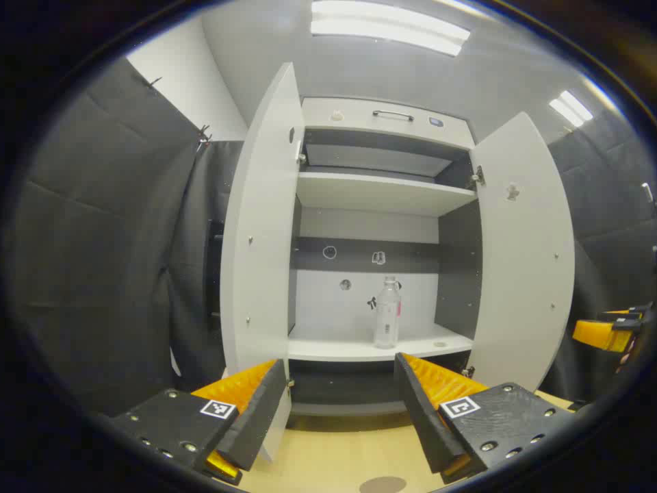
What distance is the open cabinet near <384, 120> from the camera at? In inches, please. About 20.8in.
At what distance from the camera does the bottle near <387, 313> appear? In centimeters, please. The depth is 49.6cm.
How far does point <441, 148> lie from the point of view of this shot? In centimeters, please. I'd say 54.8cm.
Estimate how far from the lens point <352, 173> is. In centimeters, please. It's 78.4cm away.
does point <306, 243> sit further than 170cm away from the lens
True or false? False.
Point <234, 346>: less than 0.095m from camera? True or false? False.
